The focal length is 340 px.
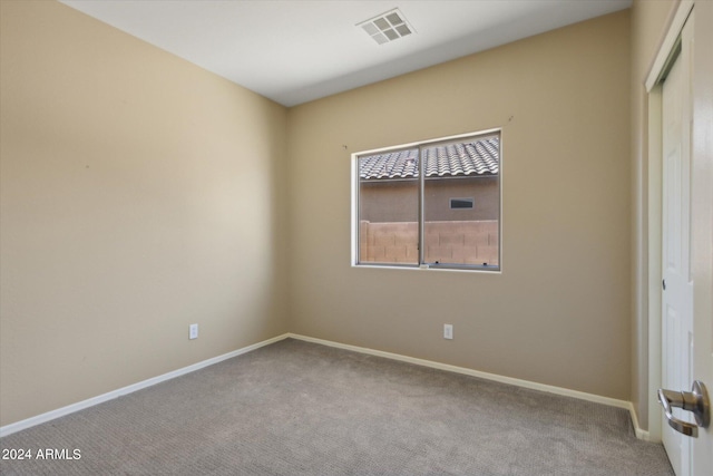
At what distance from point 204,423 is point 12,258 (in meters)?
1.56

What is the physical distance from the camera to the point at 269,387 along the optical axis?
2.70m

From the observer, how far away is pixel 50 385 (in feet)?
7.29

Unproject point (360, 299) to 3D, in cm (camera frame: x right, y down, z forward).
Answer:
(4, 64, 352)

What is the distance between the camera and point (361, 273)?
3.52m

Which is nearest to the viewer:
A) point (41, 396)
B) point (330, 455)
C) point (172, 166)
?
point (330, 455)

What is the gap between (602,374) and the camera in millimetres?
2379

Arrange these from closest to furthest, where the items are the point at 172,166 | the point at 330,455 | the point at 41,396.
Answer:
the point at 330,455 → the point at 41,396 → the point at 172,166

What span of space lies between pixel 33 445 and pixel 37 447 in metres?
0.04

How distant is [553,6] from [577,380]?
2.62m

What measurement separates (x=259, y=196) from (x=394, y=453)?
9.12 ft

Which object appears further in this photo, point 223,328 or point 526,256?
point 223,328

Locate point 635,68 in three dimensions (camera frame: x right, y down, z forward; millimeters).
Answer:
(1758, -1067, 2129)

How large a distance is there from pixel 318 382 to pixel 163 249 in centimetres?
171

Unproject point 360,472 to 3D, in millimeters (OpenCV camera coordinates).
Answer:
(20, 1189, 1718)

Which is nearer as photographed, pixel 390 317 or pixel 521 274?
pixel 521 274

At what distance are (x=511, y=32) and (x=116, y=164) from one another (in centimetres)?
317

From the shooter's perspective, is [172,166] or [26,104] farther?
[172,166]

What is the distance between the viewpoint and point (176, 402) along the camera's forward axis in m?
2.44

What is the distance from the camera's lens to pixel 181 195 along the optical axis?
2984 millimetres

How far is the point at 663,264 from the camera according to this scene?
1822 mm

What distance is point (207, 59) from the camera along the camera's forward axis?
2.98 metres

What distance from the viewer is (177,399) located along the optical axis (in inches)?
98.2
